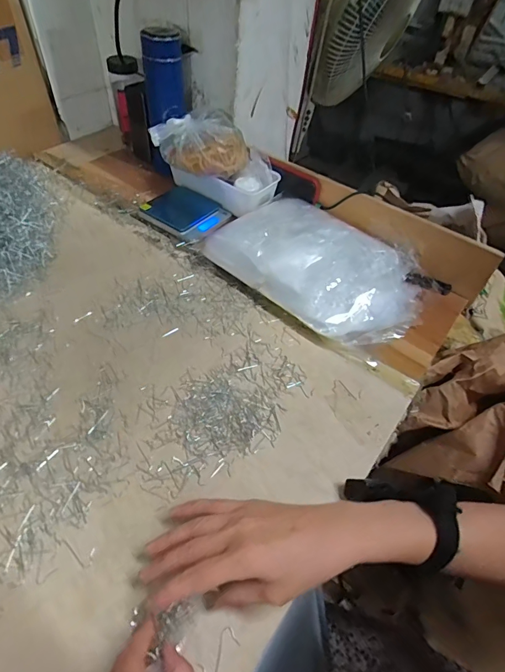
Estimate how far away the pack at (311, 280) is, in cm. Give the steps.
Endpoints: (224, 225), (414, 321)
Actual size ≈ 32.1 cm
Apparent size = √((414 − 224)² + (321 − 225)²) = 213 px
Focal length ≈ 390 px
Depth = focal length × actual size ÷ apparent size = 390 × 32.1 ÷ 213 = 58.8 cm
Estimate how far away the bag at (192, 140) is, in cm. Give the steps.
Endpoints: (152, 142), (246, 142)
Actual size ≈ 15.6 cm
Apparent size = 246 − 152 = 94 px
Depth = focal length × actual size ÷ apparent size = 390 × 15.6 ÷ 94 = 64.7 cm
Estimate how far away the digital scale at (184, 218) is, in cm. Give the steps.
Endpoints: (138, 213), (230, 217)
Actual size ≈ 15.9 cm
Apparent size = √((230 − 138)² + (217 − 213)²) = 92 px
Depth = focal length × actual size ÷ apparent size = 390 × 15.9 ÷ 92 = 67.4 cm
